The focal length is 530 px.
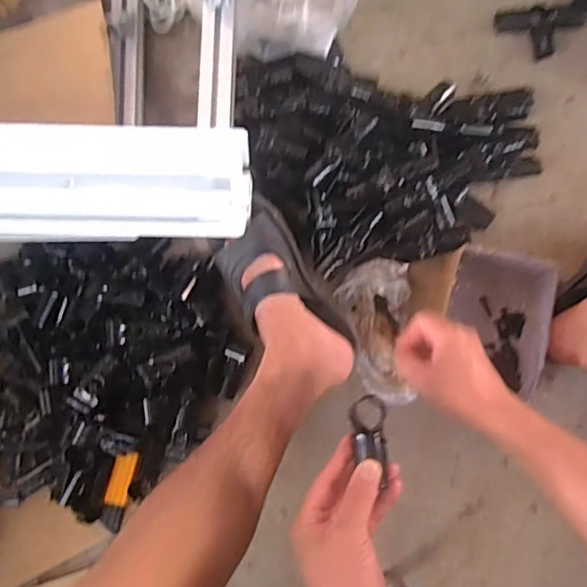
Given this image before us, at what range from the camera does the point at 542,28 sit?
2.698ft

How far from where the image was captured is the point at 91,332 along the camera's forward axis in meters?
0.709

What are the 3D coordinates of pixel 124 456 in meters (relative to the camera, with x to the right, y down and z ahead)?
(-0.230, 0.223, 0.741)

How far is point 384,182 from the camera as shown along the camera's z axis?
729mm

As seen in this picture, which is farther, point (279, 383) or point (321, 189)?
point (321, 189)

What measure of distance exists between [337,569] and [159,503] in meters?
0.195

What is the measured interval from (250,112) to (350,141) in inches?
6.58

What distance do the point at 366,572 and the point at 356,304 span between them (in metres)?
0.395

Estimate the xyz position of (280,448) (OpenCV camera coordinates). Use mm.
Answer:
(-14, 176, 609)

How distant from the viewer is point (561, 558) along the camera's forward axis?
0.717m

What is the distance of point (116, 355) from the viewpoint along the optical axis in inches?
28.02

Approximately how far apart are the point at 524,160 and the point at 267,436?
54.4cm

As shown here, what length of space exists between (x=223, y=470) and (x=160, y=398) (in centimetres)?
21.3

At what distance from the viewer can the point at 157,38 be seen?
86.8 cm

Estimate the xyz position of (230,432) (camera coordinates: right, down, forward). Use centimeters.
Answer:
(-6.8, 15.2, 58.6)

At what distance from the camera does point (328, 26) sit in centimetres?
80.0

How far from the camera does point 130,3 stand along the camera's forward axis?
0.838 m

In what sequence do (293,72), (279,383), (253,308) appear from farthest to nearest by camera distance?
1. (293,72)
2. (253,308)
3. (279,383)

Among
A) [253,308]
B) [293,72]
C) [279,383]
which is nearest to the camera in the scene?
[279,383]

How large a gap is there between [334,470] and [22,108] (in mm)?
694

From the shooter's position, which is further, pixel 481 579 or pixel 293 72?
pixel 293 72

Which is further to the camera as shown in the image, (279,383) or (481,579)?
(481,579)

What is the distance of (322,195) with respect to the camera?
0.754 m
